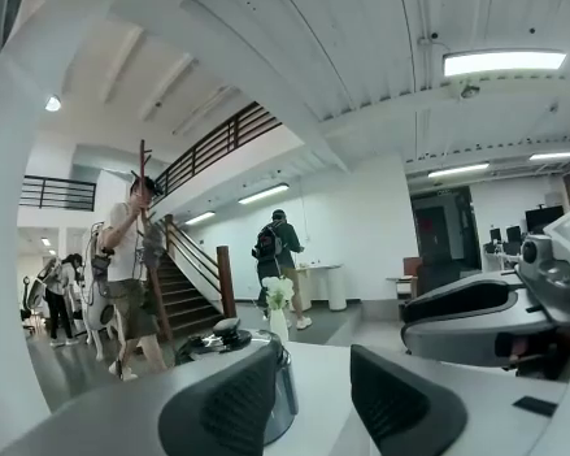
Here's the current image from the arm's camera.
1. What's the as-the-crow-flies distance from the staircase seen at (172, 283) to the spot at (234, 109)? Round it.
It comes to 508cm.
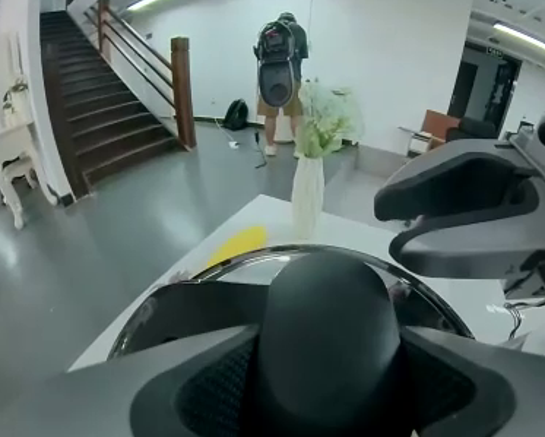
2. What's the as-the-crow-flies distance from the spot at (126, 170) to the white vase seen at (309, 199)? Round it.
It comes to 242cm.
